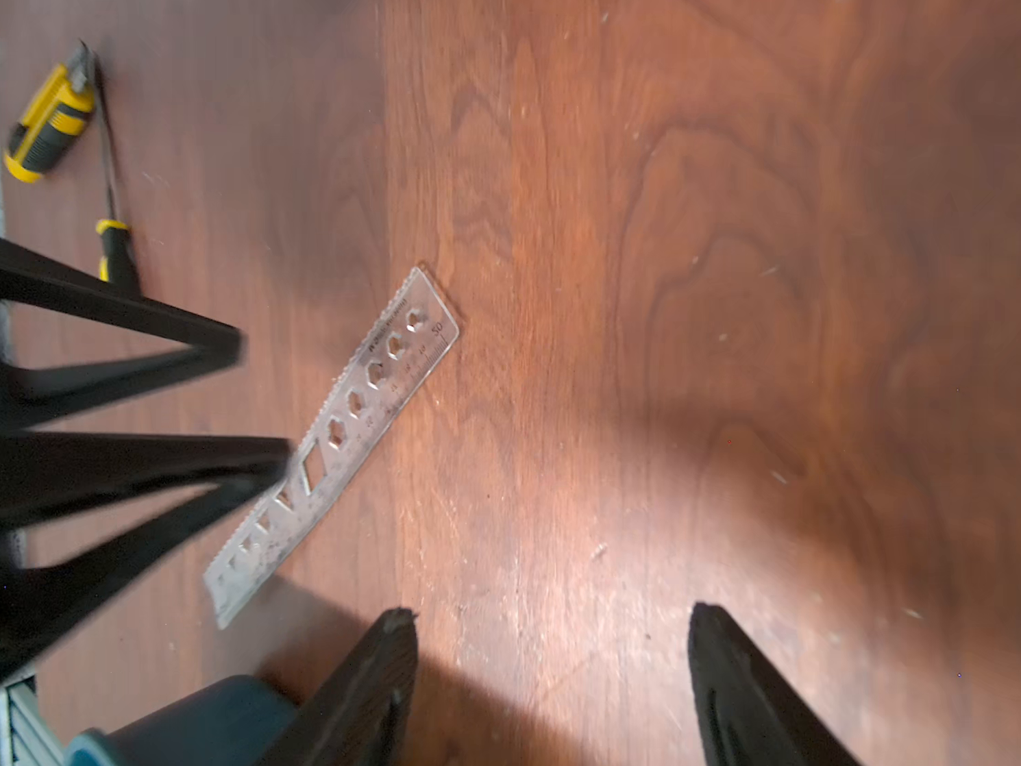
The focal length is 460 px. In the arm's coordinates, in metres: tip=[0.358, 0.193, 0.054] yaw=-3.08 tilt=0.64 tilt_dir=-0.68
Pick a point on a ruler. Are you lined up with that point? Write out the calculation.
Ruler: pixel (415, 331)
Going straight down, the gripper lands at: (634, 558)
Error right in the image ≈ -0.085 m
Error up in the image ≈ 0.062 m
Image right, in the arm's axes = (cos(yaw), sin(yaw)) = (cos(-3.08), sin(-3.08)) = (-0.998, -0.062)
Image up, in the arm's axes = (-sin(yaw), cos(yaw)) = (0.062, -0.998)
Move = error right * image right + error up * image up = -0.085 * (-0.998, -0.062) + 0.062 * (0.062, -0.998) = (0.089, -0.057) m
Goal = tip + move = (0.358, 0.193) + (0.089, -0.057) = (0.447, 0.136) m
Length of the move = sqrt(0.089^2 + (-0.057)^2) = 0.106 m
Lined up (within 0.02 m)? 0.106 >= 0.02, so no
